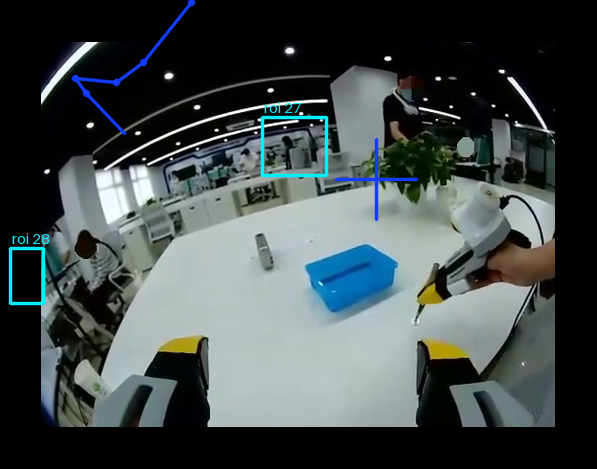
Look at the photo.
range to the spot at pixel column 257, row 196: 507 centimetres.
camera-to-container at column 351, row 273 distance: 46 centimetres.
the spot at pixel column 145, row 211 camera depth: 225 centimetres.
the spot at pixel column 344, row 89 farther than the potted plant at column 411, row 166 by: 232 centimetres.
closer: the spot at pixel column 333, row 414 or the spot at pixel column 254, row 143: The spot at pixel column 333, row 414.
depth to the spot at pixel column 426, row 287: 26 centimetres.
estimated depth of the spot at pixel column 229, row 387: 24 centimetres.
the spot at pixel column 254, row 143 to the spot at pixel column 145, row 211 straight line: 381 centimetres.
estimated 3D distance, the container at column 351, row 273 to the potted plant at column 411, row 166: 44 centimetres.
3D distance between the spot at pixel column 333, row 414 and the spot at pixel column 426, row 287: 23 centimetres.
